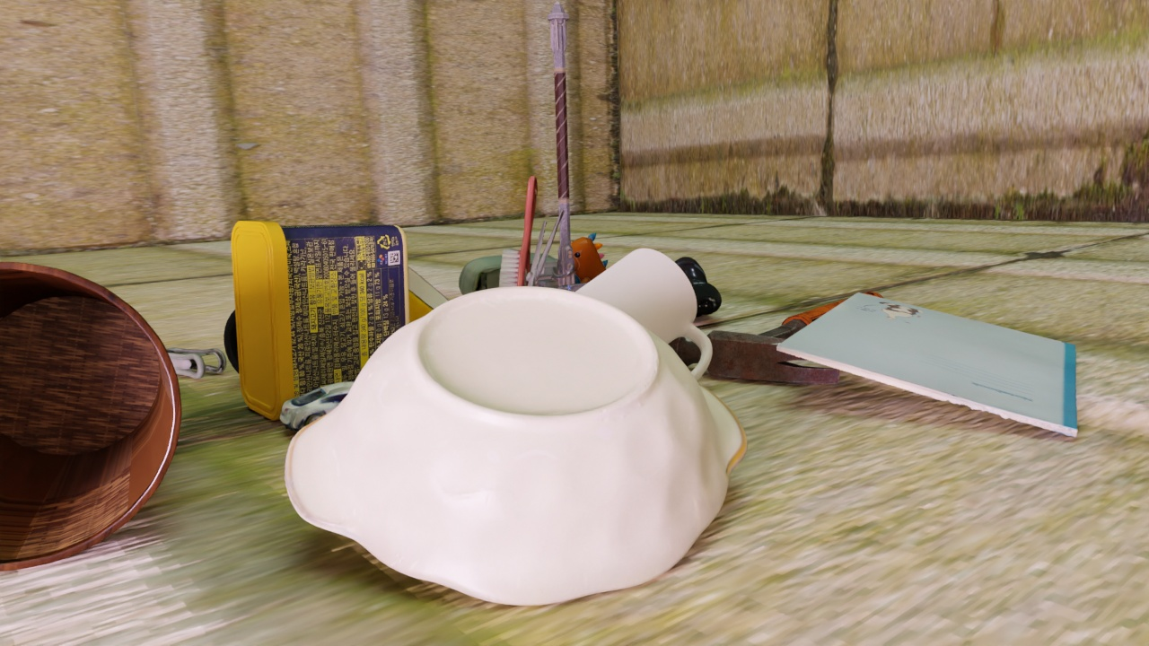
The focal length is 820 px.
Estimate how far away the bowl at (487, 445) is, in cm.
37.7
